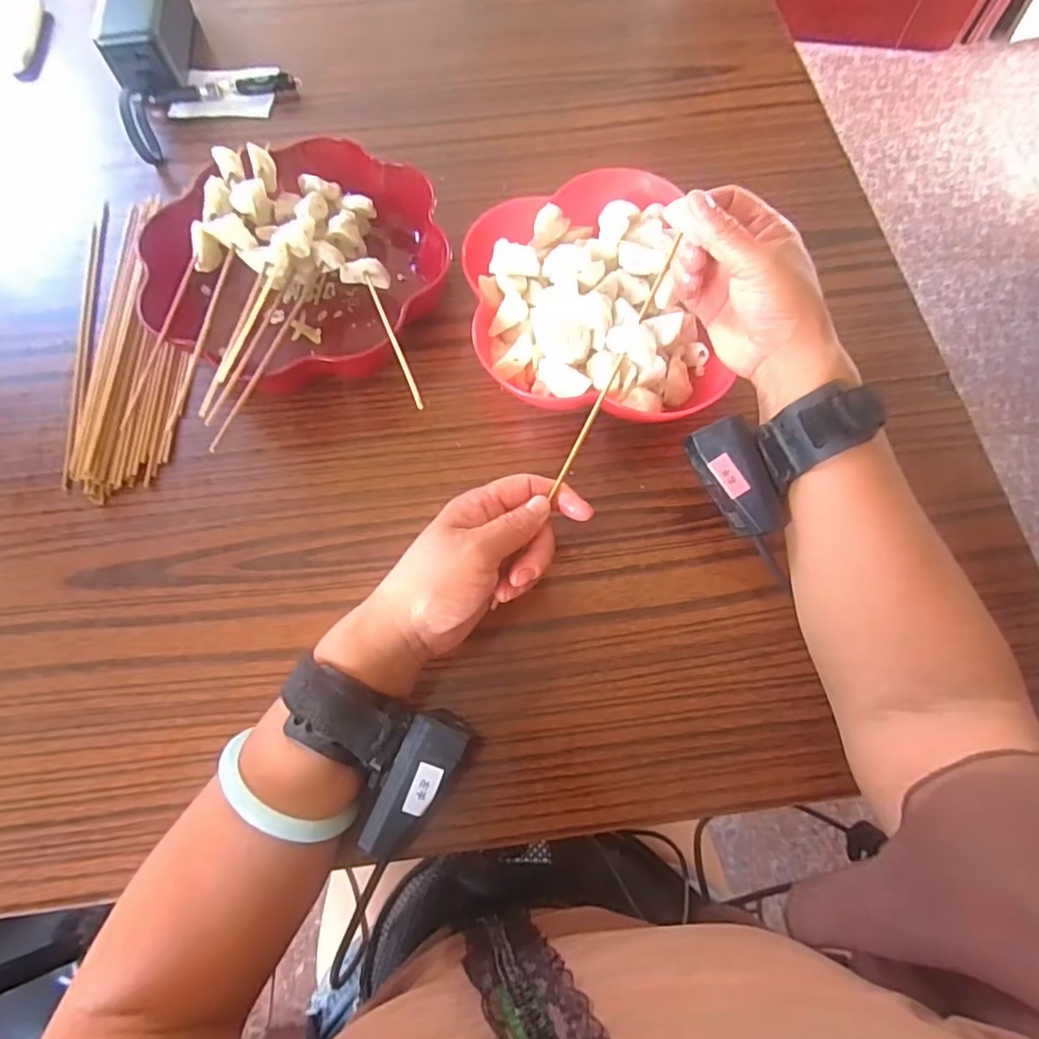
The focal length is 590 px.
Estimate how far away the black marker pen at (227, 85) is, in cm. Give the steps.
Opposite edges: (184, 87), (297, 79)
True size parallel to the image plane ~ 10.0 cm
Size in the image = sqrt((297 - 184)**2 + (87 - 79)**2) = 113 px
Depth = focal length * true size / size in the image = 590 * 10.0 / 113 = 52.2 cm
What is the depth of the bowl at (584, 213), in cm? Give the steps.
Opposite edges: (484, 369), (728, 369)
True size parallel to the image plane ~ 16.9 cm
Size in the image = 728 - 484 = 244 px
Depth = focal length * true size / size in the image = 590 * 16.9 / 244 = 40.9 cm
